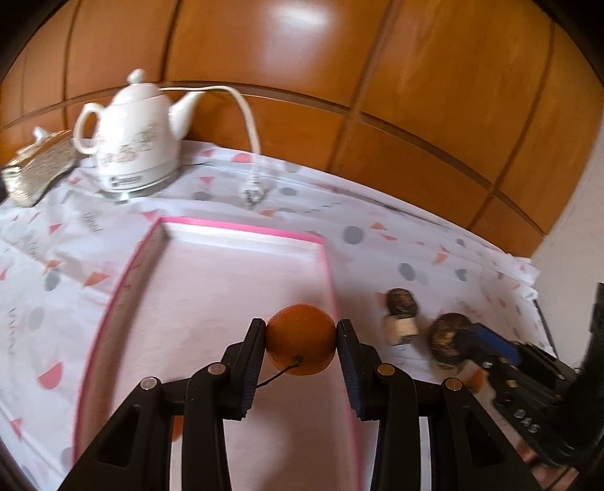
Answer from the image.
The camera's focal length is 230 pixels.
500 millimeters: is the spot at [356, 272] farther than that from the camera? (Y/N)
N.
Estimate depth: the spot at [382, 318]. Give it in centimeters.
The camera is 24.2 centimeters from the spot at [382, 318].
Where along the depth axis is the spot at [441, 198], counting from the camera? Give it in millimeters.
Close to 433 millimeters.
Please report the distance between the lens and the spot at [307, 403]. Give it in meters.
It's roughly 0.154 meters from the lens.
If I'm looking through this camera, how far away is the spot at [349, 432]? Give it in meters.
I'd estimate 0.125 meters.
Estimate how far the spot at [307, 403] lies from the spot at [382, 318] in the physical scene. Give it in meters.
They're about 0.131 meters apart.
